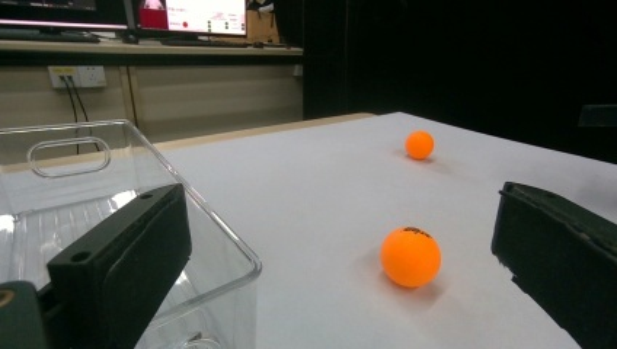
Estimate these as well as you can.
(1) How far from the camera would you say point (558,215) is? Tell me briefly.
Solution: Around 6.8 cm.
(2) How far from the camera would you say point (41,147) is? Tell me briefly.
Solution: Around 26.1 cm.
(3) How far from the camera would you say point (252,108) is? Tell me briefly.
Solution: Around 175.4 cm.
(4) How far from the camera would you say point (256,50) is? Tell me briefly.
Solution: Around 144.1 cm.
(5) How far from the camera would you say point (272,215) is? Tell me briefly.
Solution: Around 29.6 cm.
(6) How far from the camera would you say point (411,284) is? Tell me briefly.
Solution: Around 20.5 cm.
(7) For this image, is point (8,121) less than 60 cm away from the camera?
Solution: No
(8) Distance from point (558,215) to point (256,50)? Tell me briefly.
Solution: They're about 151.9 cm apart.
